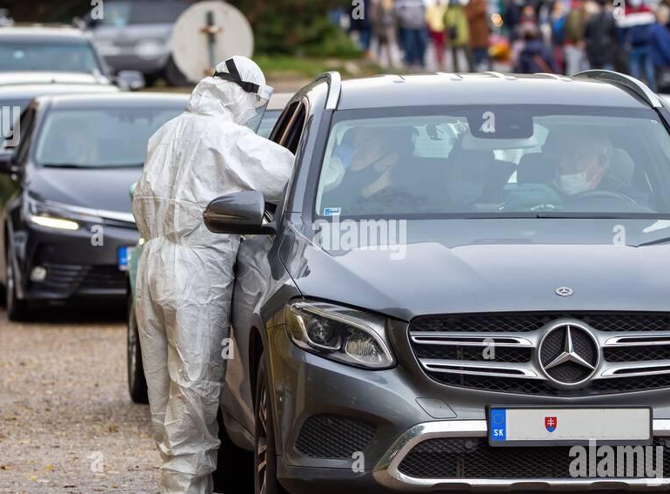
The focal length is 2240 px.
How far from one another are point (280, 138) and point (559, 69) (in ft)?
95.5

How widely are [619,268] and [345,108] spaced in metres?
1.61

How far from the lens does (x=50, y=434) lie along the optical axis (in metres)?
10.9

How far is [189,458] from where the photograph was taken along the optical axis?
27.4 ft

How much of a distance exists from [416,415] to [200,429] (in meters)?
1.53

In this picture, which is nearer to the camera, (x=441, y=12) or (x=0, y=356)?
(x=0, y=356)

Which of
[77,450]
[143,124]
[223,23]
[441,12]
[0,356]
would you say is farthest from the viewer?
[441,12]

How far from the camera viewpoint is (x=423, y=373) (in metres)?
7.05

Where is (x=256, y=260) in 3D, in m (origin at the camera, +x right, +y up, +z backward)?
(-0.28, -0.05, -8.12)

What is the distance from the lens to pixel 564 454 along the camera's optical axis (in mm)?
7035

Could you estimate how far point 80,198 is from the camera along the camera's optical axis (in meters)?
15.6

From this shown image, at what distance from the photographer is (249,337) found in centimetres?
790

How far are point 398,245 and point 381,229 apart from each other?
22 cm

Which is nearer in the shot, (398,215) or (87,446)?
(398,215)

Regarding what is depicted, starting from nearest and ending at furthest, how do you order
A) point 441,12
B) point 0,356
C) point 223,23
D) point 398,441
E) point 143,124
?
1. point 398,441
2. point 0,356
3. point 143,124
4. point 223,23
5. point 441,12

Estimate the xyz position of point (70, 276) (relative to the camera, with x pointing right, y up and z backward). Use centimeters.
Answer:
(-182, -20, -1542)

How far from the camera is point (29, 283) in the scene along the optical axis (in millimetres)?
15553

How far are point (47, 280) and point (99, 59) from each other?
9.42 metres

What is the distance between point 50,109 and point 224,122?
8671mm

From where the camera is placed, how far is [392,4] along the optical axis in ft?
158

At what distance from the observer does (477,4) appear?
42538mm

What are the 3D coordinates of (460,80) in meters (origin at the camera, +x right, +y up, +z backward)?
(0.49, 0.65, -8.84)

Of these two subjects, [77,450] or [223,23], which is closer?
[77,450]
